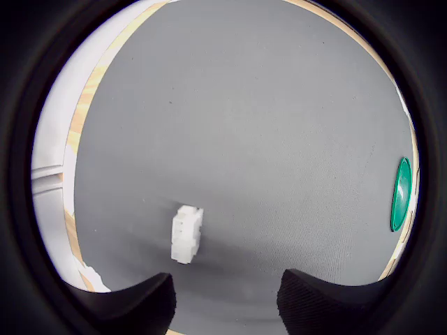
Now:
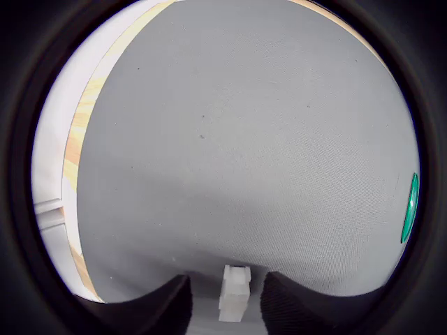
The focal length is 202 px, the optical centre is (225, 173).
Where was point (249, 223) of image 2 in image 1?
[201, 167]
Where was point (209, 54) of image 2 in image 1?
[183, 47]
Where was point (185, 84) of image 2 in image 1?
[163, 69]
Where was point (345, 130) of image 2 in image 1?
[293, 97]
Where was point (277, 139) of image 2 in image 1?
[226, 103]
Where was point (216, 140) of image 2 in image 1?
[180, 105]
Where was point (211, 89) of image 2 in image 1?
[181, 71]
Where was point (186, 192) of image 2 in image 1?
[156, 143]
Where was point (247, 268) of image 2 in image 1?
[200, 209]
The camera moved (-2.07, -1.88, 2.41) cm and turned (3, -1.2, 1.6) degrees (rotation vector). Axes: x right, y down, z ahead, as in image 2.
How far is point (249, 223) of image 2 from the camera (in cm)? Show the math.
Same point in image 1: (201, 167)
Lens distortion: small
With the camera's turn undone = (201, 167) rotated by (-3, 1.2, -1.6) degrees = (205, 178)
Disparity in y = 178 − 223 = -45 px
Pixels from centre = 178 − 173 = 5 px
Depth = (focal length × move down − pixels from centre × move ahead) ÷ disparity = (202 × (-1.88) − 5 × 2.41) ÷ (-45) = (-379.76 − 12.05) ÷ (-45) = -391.81 ÷ (-45) = 8.7 cm
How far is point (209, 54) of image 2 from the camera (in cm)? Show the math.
Same point in image 1: (183, 47)
Lens distortion: too large to triangulate
Depth by eye ≈ 8.5 cm
